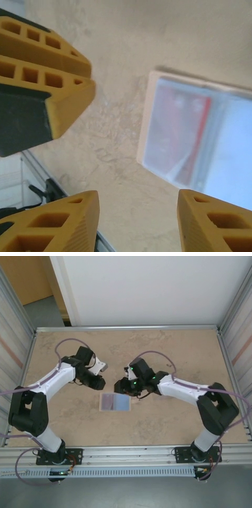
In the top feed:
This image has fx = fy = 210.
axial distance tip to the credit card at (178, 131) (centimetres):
10.8
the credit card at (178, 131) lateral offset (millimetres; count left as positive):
-38
